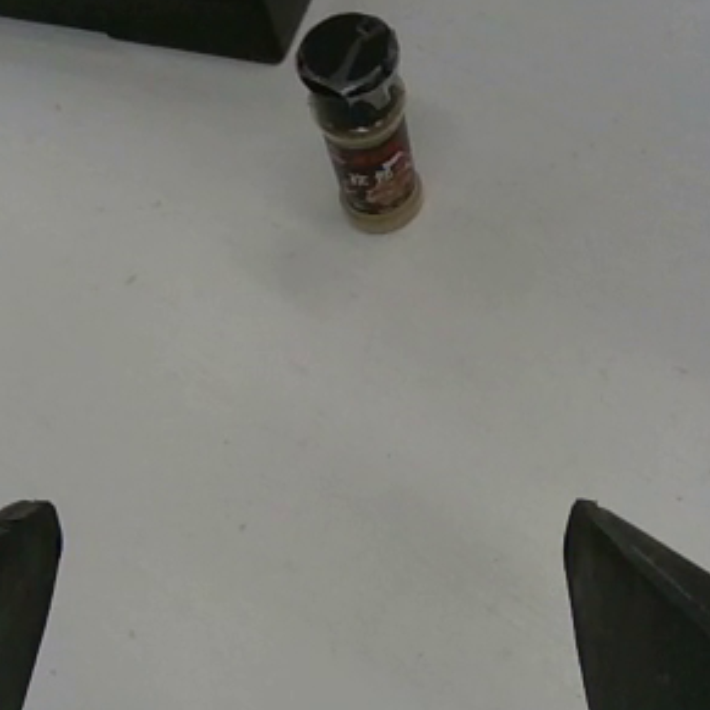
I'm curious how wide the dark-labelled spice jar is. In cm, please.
3.4 centimetres
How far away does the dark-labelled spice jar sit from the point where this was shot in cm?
37.1 centimetres
